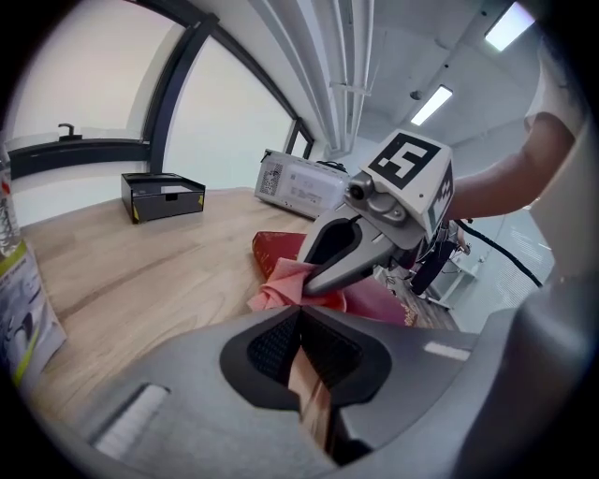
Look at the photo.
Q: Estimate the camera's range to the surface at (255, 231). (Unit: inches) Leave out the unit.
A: 15.1
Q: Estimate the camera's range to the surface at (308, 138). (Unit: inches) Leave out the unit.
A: 93.2
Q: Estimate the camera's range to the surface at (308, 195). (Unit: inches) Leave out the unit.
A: 23.6
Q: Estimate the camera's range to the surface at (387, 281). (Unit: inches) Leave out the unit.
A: 77.7
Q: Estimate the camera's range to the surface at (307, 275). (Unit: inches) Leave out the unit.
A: 5.7
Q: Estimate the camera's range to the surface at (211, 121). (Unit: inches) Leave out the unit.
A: 29.6
